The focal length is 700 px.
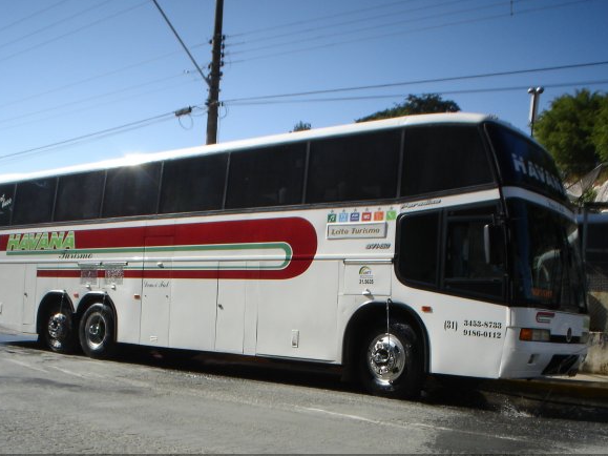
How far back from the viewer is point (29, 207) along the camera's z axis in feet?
51.4

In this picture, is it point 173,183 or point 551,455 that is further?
point 173,183

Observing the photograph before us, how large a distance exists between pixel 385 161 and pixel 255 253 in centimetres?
276

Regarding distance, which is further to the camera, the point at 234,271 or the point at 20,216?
the point at 20,216

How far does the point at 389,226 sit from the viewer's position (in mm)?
9655

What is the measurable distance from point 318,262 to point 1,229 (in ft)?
31.0

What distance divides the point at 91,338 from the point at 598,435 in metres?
9.94

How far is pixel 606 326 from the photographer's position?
44.8 ft

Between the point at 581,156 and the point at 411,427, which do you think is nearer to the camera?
the point at 411,427

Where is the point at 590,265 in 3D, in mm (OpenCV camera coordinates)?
(5761, 749, 14118)

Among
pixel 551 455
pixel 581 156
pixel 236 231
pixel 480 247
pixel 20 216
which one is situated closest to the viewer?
pixel 551 455

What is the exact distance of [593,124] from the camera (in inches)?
1673

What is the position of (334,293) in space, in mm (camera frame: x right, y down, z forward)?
(445, 961, 10220)

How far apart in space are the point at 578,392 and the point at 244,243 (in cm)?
563

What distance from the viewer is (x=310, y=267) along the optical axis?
1054 cm

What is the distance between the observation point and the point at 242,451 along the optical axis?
238 inches

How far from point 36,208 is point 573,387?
11.5 meters

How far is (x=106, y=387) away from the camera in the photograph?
383 inches

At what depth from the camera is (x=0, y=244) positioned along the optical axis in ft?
53.5

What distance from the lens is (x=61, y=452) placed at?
19.2 feet

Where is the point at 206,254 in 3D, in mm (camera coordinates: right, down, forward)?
(-1684, 462, 11996)

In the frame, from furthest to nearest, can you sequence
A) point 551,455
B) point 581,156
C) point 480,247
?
point 581,156
point 480,247
point 551,455

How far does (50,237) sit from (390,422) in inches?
394
